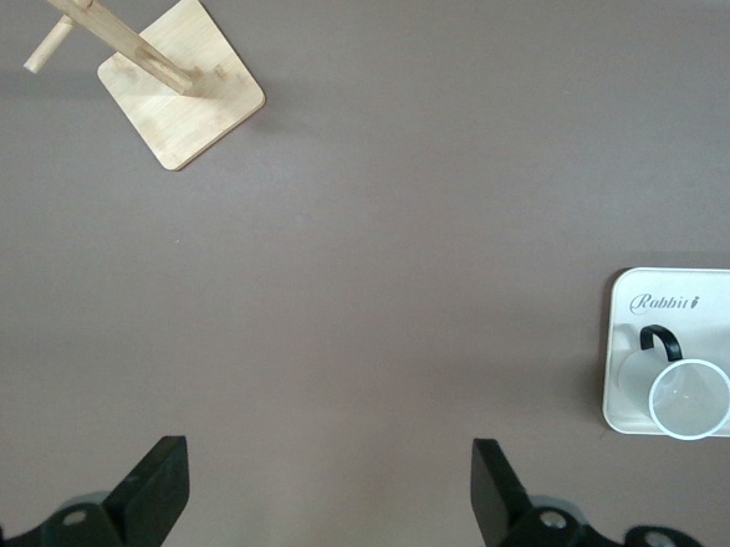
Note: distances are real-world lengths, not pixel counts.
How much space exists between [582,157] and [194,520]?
2.366ft

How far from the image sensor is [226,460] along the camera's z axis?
2.171 ft

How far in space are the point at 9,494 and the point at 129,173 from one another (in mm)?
493

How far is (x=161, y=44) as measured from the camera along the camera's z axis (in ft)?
1.998

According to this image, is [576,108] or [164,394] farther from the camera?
[164,394]

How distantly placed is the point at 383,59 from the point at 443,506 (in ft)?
1.973

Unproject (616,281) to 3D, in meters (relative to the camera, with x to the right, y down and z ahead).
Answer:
(0.325, 0.011, 0.623)

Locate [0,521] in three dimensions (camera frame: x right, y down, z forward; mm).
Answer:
(-526, 358, 678)

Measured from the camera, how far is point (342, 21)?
61.0 centimetres

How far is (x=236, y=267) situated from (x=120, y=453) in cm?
31.5

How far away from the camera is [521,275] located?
63.0 centimetres

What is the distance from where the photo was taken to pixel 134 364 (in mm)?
654

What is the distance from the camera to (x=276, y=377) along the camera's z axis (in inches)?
25.59

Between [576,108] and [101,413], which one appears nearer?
[576,108]

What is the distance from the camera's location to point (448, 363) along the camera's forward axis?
642mm

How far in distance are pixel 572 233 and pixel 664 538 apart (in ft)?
1.899

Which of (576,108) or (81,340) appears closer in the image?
(576,108)

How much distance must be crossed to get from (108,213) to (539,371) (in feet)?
2.005

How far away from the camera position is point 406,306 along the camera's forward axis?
637 millimetres

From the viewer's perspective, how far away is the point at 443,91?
61.4 centimetres

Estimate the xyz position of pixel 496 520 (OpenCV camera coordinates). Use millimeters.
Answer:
(33, 62, 120)
